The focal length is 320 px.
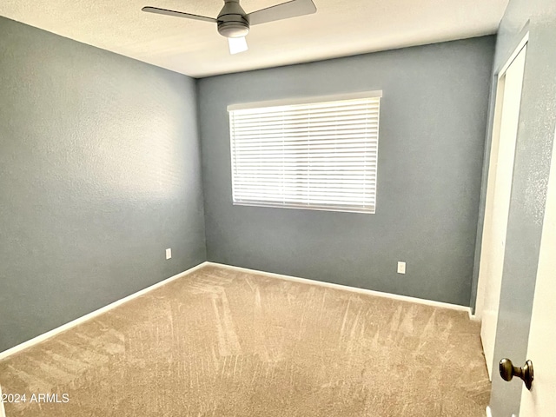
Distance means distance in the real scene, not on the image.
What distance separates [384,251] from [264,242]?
137cm

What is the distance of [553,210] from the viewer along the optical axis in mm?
671

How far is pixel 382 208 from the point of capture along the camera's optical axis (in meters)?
3.10

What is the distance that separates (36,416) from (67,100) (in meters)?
2.21

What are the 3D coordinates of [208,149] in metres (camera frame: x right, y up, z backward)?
(-0.86, 0.72, -3.93)

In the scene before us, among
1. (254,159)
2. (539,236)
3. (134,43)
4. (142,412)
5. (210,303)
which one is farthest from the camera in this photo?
(254,159)

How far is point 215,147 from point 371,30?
216 cm

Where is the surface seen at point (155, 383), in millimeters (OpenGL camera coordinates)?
(-776, -1105, -2018)

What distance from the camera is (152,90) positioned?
3297 millimetres

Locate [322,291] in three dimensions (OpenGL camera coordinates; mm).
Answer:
(471, -874, -3367)

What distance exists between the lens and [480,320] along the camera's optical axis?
105 inches

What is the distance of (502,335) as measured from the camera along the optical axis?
1.55 metres

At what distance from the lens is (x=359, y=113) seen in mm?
3062

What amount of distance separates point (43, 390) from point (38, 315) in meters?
0.75

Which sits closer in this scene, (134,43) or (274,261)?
(134,43)

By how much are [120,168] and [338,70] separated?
2.29 m

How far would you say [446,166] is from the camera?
2787 mm

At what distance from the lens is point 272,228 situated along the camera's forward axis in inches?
147

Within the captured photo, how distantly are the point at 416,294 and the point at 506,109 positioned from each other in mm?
1804

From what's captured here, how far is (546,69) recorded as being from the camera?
119 cm

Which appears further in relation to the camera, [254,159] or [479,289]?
[254,159]

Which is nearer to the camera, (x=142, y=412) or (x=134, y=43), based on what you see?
(x=142, y=412)

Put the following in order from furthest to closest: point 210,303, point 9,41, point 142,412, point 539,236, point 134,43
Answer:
point 210,303, point 134,43, point 9,41, point 142,412, point 539,236
